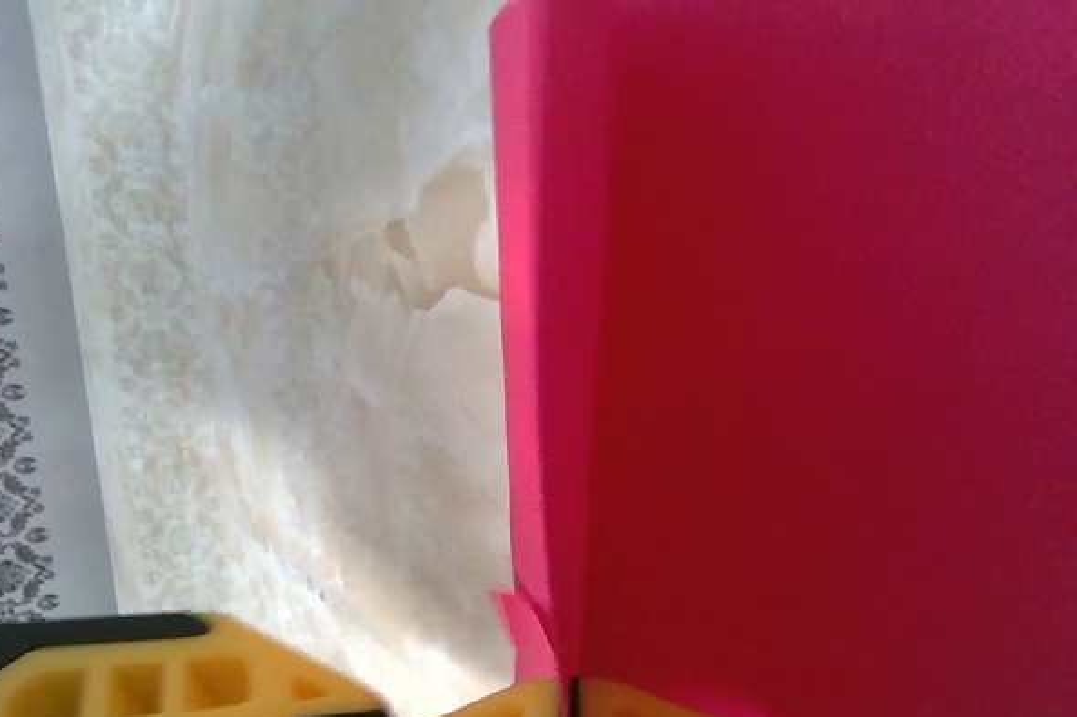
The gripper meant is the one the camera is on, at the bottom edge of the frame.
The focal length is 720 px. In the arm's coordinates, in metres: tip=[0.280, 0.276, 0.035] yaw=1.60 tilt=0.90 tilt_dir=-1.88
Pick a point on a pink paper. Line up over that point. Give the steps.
Pink paper: pixel (829, 291)
Where the gripper would land: (660, 672)
Gap right in the picture ≈ 0.019 m
Gap up in the picture ≈ 0.054 m
Picture right, in the arm's axes = (cos(yaw), sin(yaw)) = (cos(1.60), sin(1.60)) = (-0.029, 1.000)
Picture up, in the arm's axes = (-sin(yaw), cos(yaw)) = (-1.000, -0.029)
Move = gap right × picture right + gap up × picture up = 0.019 × (-0.029, 1.000) + 0.054 × (-1.000, -0.029) = (-0.055, 0.017) m
Target = tip + move = (0.280, 0.276) + (-0.055, 0.017) = (0.225, 0.293) m
Length of the move = √((-0.055)² + 0.017²) = 0.058 m
Lined up already (within 0.02 m)? 0.058 ≥ 0.02, so no
